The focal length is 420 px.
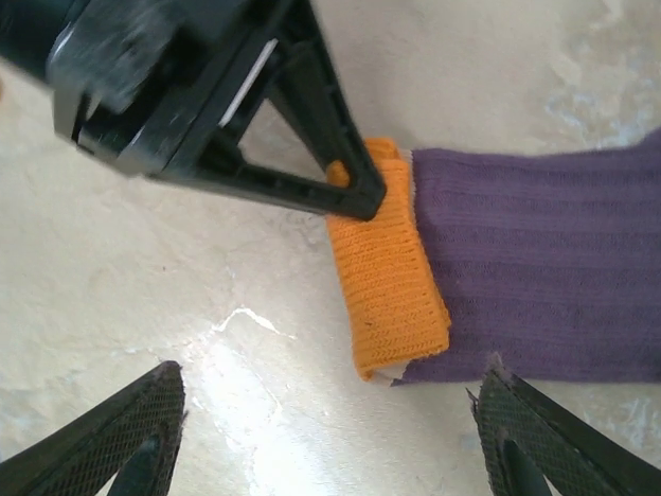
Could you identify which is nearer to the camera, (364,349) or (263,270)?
(364,349)

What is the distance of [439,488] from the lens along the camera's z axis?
0.511 feet

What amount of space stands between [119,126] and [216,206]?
11.2 cm

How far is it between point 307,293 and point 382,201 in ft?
0.182

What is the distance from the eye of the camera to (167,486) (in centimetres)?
9.0

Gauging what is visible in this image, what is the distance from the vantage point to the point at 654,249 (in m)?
0.158

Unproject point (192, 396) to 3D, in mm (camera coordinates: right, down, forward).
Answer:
(-62, 67, 186)

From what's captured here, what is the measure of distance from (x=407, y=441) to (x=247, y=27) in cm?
15.2

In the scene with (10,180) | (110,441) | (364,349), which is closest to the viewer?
(110,441)

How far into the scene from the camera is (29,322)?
0.710 ft

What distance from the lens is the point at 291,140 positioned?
0.207 meters

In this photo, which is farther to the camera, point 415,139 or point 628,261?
point 415,139

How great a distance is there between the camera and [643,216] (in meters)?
0.162

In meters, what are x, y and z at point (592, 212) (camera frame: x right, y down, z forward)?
(0.105, -0.014, 0.167)

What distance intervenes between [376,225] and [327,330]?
53 millimetres

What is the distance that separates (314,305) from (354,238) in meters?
0.044

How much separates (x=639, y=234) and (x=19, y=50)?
198mm

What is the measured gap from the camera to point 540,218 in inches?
6.70

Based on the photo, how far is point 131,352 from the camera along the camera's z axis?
0.199m

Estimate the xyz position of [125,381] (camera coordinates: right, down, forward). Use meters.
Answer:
(-0.097, 0.063, 0.196)

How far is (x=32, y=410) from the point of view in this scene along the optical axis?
20.3 cm

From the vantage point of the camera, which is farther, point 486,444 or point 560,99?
point 560,99

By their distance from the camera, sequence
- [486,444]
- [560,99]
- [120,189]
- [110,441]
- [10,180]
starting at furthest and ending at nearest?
[10,180], [120,189], [560,99], [486,444], [110,441]
